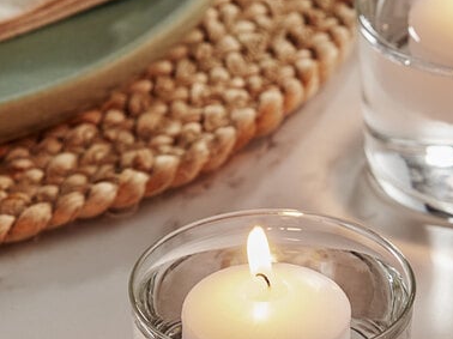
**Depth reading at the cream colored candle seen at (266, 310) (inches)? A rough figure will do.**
About 21 inches.

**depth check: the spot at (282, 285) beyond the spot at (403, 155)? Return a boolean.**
False

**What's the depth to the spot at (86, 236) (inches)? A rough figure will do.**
About 26 inches.

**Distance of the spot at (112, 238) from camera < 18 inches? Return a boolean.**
False

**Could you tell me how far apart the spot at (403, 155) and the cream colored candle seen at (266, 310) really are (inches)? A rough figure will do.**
About 6 inches.

